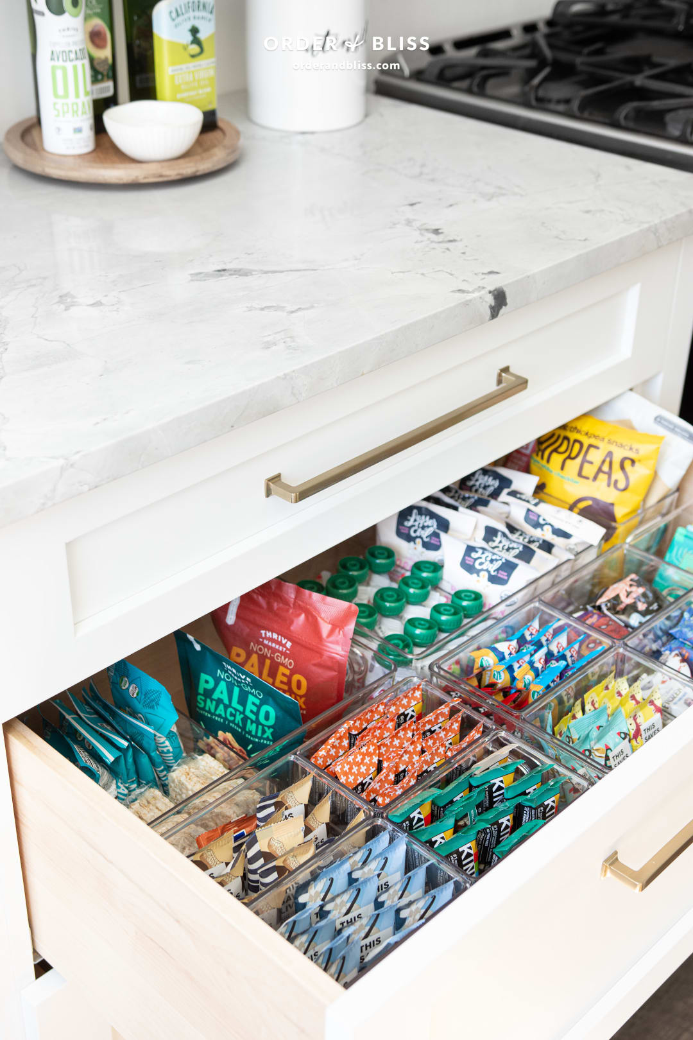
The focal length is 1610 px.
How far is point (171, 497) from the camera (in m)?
1.41
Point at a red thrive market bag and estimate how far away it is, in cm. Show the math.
Position in the image: (291, 641)
Edges: (231, 600), (345, 679)
Size in the image = sqrt((345 - 231)^2 + (679 - 600)^2) = 139 px
Actual size ≈ 14.1 cm
Depth = focal length * actual size / size in the image = 1610 * 14.1 / 139 = 163.3 cm
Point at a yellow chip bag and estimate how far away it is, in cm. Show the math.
Position in the image: (595, 468)
Edges: (530, 464), (654, 472)
Size in the image = sqrt((654 - 530)^2 + (472 - 464)^2) = 124 px
Actual size ≈ 14.4 cm
Depth = focal length * actual size / size in the image = 1610 * 14.4 / 124 = 187.0 cm
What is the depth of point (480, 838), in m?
1.46
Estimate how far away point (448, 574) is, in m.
1.80
